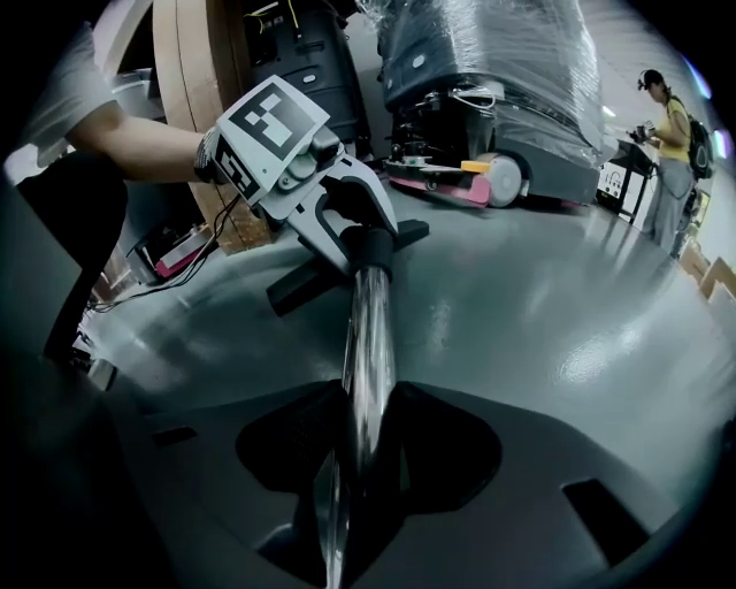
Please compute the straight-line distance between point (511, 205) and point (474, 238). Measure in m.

Around 0.324 m

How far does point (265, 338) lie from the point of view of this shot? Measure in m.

Around 0.168 m

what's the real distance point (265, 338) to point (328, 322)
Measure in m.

Around 0.073 m

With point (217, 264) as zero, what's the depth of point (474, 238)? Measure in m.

Around -0.082 m

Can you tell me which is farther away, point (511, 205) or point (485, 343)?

Point (511, 205)

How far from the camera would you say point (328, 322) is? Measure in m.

Around 0.175 m

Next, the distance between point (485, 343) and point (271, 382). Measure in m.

Around 0.192 m

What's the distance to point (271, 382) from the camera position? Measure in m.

Around 0.133 m

